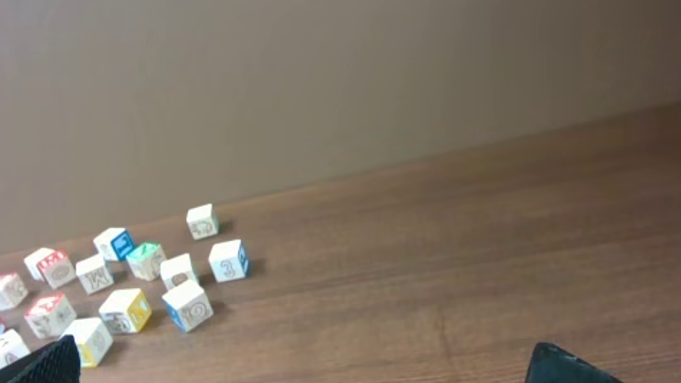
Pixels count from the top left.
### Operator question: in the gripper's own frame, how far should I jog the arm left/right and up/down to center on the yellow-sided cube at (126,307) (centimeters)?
16.0 cm left and 19.6 cm down

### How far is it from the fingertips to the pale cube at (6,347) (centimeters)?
about 41.8 cm

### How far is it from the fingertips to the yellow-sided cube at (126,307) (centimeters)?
about 36.7 cm

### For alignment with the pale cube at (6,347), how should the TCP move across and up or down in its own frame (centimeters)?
26.2 cm left and 22.1 cm down

